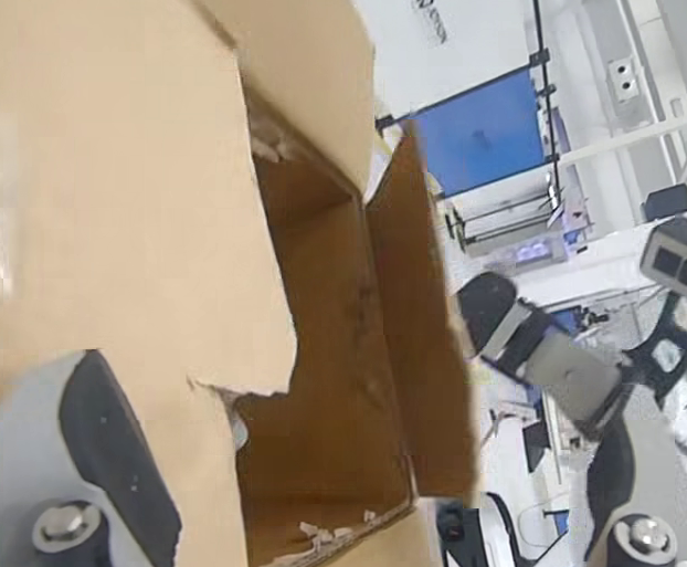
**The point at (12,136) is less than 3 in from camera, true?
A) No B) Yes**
A

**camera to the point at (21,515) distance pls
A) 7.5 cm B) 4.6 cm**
A

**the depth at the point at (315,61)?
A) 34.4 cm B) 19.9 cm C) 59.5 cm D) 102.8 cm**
A

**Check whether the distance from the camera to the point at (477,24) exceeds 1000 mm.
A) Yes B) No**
A

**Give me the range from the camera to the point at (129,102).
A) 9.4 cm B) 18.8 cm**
B

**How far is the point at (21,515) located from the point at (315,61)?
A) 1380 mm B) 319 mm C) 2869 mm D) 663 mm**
B

